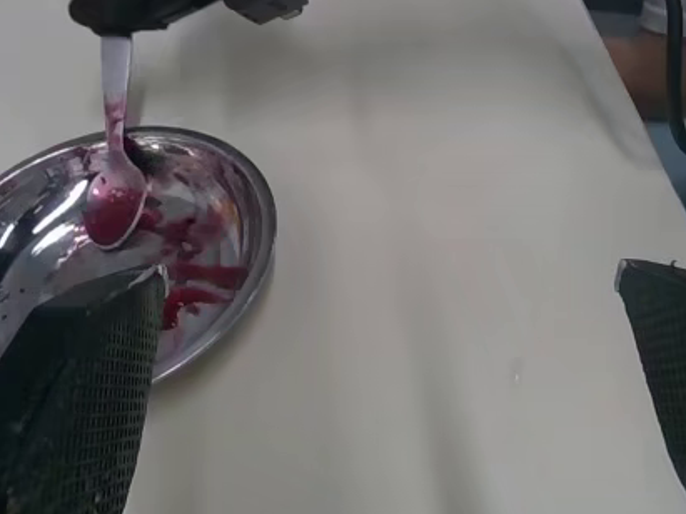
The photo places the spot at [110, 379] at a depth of 79 mm.
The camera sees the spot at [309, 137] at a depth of 312 mm.
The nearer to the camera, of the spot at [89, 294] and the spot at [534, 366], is the spot at [89, 294].
